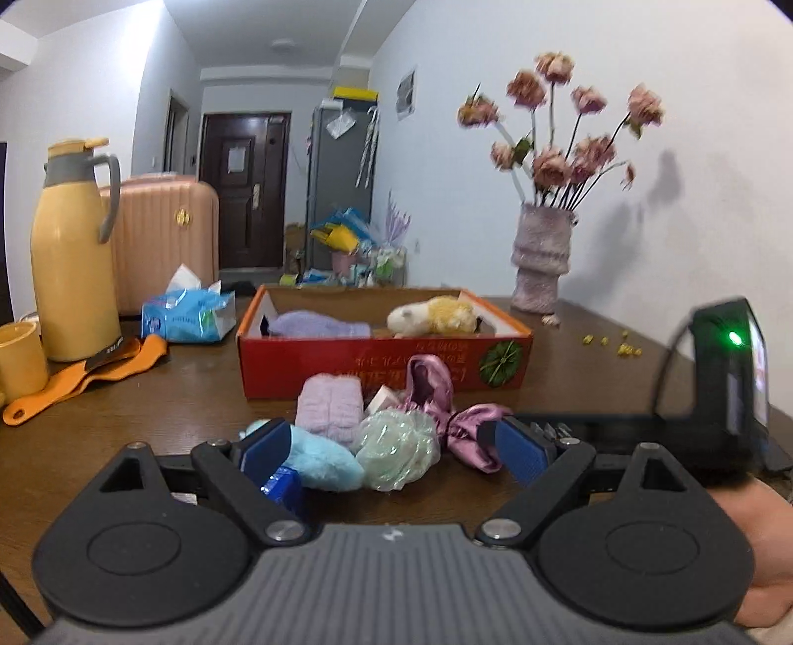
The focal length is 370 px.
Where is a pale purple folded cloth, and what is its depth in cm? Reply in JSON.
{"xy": [330, 407], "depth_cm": 29.4}
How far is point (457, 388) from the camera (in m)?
0.412
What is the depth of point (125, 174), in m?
1.985
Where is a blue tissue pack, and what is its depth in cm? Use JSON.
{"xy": [186, 315], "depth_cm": 46.5}
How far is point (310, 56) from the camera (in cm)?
328.4
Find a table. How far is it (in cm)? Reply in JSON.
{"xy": [149, 427], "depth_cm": 29.0}
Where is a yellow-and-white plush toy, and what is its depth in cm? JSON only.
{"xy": [431, 318], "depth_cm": 54.9}
